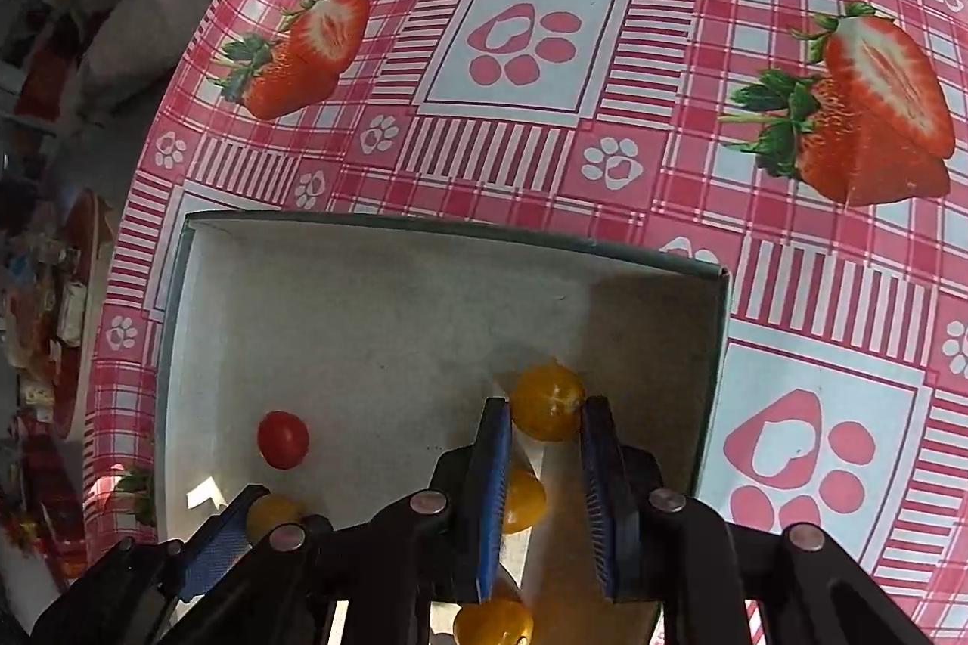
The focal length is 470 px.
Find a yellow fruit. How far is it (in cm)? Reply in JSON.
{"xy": [492, 631], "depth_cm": 10.5}
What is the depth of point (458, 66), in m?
0.17
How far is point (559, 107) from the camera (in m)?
0.15
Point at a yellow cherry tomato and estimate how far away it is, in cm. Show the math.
Pixel: (547, 399)
Endpoints: (539, 439), (554, 361)
Size in the image = √((554 − 539)² + (439 − 361)²) = 79 px
Physical size ≈ 2.1 cm
Depth = focal length × physical size ÷ size in the image = 470 × 2.1 ÷ 79 = 12.5 cm
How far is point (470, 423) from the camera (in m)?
0.14
